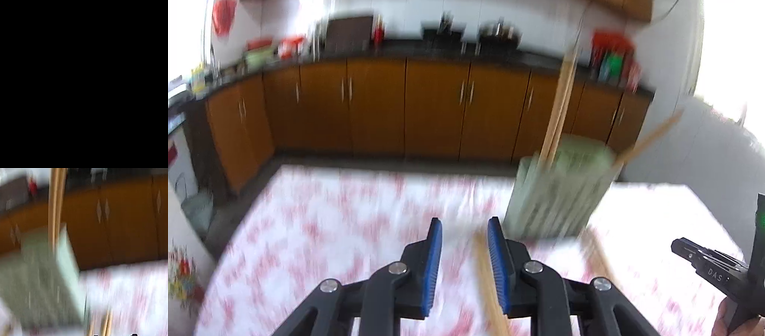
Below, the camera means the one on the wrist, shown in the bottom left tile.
Looking at the point at column 145, row 329 and the point at column 167, row 285, what sits nearer the lens is the point at column 145, row 329.
Along the camera's viewing axis, the pale green utensil holder at column 43, row 285 is 25.0 cm out.
The point at column 28, row 168 is at a depth of 189.5 cm.
From where the picture was taken, the point at column 136, row 197 is about 130.8 cm away.
